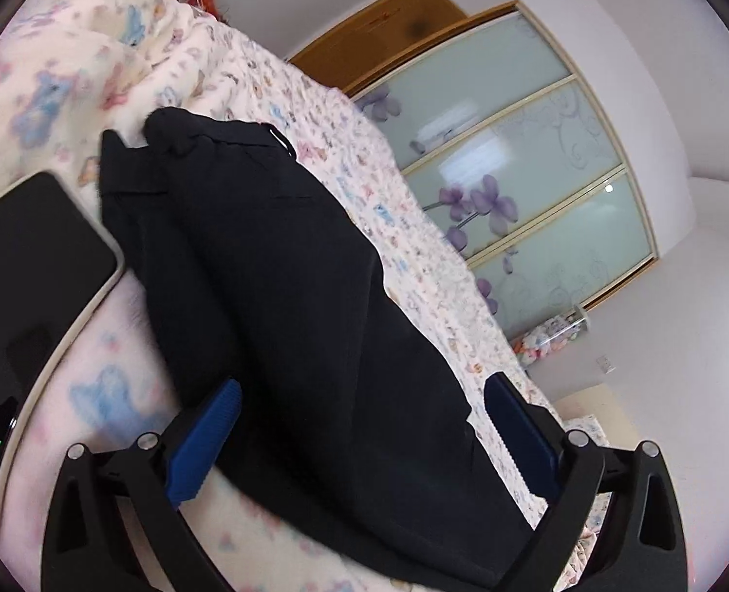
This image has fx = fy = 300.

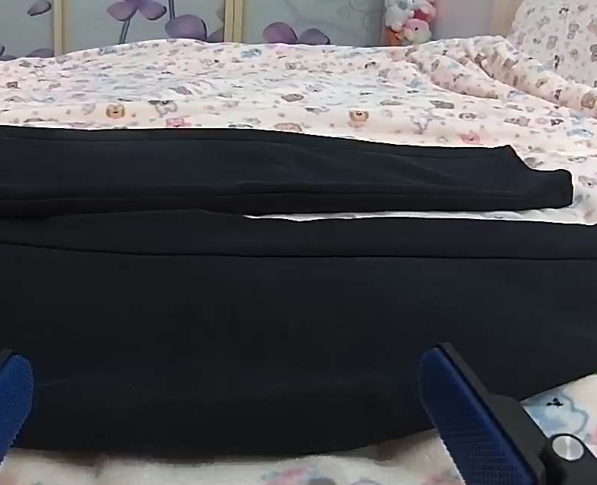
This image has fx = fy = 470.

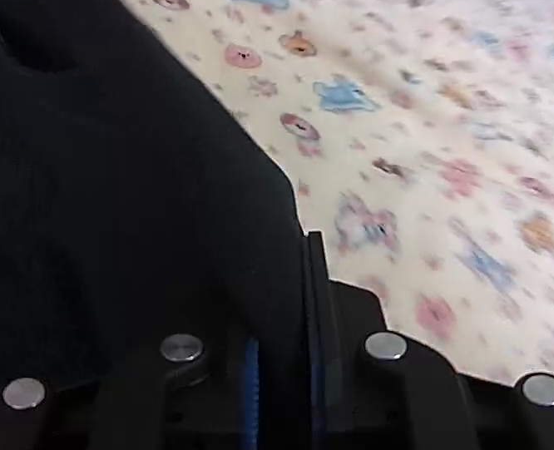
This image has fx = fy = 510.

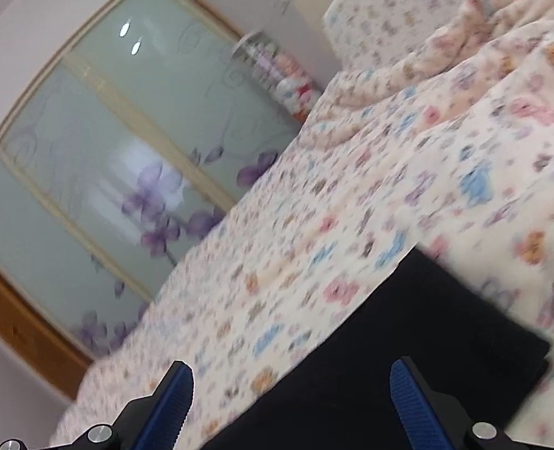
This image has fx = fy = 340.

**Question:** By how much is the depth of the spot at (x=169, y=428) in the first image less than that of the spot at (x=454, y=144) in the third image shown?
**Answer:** 29.6 cm

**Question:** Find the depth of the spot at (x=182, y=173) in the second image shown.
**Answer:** 34.6 cm

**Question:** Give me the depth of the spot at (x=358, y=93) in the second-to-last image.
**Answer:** 35.4 cm

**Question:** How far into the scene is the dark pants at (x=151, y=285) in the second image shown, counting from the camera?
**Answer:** 22.5 cm

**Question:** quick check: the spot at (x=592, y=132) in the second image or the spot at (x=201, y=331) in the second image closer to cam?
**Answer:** the spot at (x=201, y=331) in the second image

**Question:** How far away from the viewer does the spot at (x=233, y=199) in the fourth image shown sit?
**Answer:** 226.5 cm

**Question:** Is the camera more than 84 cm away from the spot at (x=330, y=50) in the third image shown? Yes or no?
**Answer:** no

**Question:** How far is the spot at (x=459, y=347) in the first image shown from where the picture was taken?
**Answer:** 57.6 cm

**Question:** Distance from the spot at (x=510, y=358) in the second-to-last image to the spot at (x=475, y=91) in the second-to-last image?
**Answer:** 24.4 cm

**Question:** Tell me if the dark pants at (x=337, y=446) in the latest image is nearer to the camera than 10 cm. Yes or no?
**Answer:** no

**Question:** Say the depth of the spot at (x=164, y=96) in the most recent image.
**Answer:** 210.1 cm

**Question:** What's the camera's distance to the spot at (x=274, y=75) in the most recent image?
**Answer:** 190.8 cm

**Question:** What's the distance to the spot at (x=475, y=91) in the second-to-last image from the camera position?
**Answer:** 41.8 cm

